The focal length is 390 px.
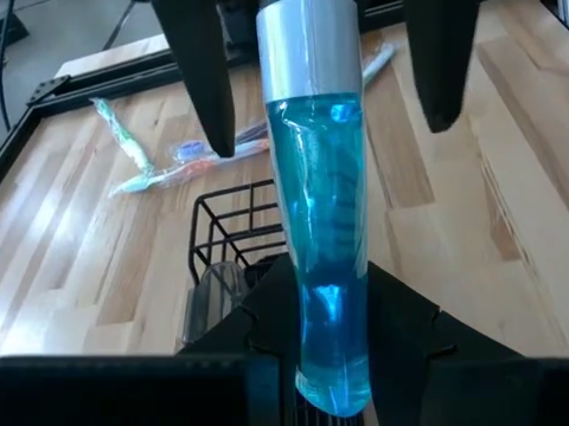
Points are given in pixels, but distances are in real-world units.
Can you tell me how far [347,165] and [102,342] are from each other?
321mm

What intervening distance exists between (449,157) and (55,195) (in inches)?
18.04

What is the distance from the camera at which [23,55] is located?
11.699ft

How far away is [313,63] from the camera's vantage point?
75mm

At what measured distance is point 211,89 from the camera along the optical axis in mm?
88

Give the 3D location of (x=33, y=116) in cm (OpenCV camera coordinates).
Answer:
(-40.3, -15.5, 62.1)

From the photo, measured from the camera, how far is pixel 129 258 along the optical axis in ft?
1.241

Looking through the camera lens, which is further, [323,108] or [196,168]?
[196,168]

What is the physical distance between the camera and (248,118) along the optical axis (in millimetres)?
468

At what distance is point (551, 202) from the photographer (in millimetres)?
285

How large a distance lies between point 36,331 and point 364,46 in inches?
19.03

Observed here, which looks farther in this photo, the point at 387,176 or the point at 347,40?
the point at 387,176

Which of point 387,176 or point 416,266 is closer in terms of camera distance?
point 416,266

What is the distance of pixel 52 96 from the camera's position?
630 millimetres

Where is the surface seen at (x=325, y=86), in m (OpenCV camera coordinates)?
(0.008, -0.025, 0.075)

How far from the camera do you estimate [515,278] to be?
0.259 metres

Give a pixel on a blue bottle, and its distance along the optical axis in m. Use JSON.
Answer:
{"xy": [324, 213], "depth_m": 0.078}
